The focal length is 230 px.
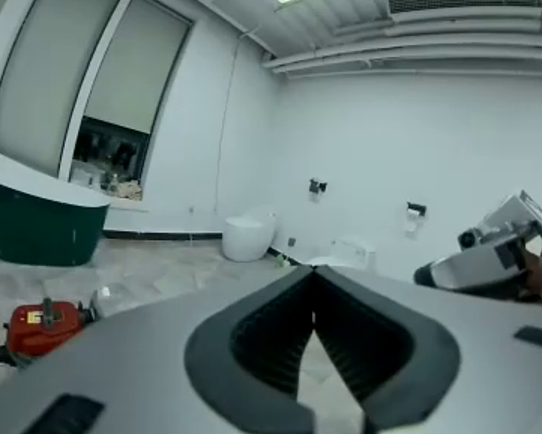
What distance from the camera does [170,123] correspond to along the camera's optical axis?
7.524 feet

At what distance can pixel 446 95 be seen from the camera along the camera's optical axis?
1575 mm

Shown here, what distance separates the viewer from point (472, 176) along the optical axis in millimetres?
1506

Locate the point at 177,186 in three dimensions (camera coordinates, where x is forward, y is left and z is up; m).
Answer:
(2.599, 1.083, 0.315)

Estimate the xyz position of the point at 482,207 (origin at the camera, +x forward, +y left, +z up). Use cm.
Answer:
(146.5, -176.9, -2.8)

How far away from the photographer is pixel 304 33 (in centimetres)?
221.8

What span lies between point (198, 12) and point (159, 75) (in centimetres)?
88.0

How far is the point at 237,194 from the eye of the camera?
3173 mm

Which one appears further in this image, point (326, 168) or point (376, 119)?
point (326, 168)

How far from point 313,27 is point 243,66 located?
103.9 cm

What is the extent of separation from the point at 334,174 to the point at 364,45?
1.438 metres

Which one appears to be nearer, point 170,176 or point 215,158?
point 170,176

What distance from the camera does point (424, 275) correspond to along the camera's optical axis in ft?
0.456

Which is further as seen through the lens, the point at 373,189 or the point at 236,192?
the point at 236,192

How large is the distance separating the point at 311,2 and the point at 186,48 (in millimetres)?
1472

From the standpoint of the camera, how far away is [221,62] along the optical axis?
7.778ft

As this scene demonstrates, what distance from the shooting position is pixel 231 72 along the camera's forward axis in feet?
8.223

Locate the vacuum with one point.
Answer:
(45, 326)
